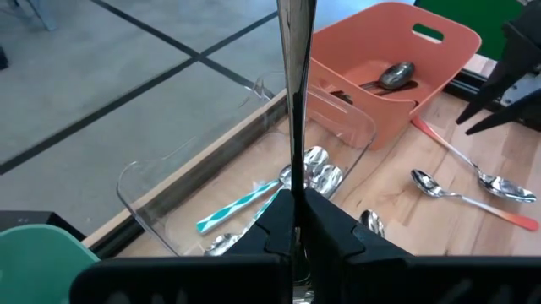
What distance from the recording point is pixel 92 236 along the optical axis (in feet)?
1.052

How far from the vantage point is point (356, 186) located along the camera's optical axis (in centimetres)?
38.8

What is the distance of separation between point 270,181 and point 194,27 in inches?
89.35

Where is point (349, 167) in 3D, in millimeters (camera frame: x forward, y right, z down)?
(407, 114, 19)

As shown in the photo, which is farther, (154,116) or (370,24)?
(154,116)

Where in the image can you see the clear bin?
(161, 169)

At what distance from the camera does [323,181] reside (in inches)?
14.48

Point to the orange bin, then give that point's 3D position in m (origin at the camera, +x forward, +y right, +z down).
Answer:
(439, 58), at (0.492, 0.303, -0.175)

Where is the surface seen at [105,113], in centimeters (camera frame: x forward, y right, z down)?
(161.0, -99.5, -24.6)

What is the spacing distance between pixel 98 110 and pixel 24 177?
1.690 feet

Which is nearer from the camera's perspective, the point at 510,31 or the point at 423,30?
the point at 510,31

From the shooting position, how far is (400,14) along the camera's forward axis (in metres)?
0.505

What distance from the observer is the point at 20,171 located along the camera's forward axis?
4.415ft

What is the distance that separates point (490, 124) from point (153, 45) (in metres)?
2.310

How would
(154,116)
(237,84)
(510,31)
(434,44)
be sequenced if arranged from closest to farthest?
(510,31)
(434,44)
(154,116)
(237,84)

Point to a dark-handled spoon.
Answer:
(295, 84)

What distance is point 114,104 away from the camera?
5.457 feet

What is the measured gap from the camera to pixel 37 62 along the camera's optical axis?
1.898 metres

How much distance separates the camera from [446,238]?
34.3cm
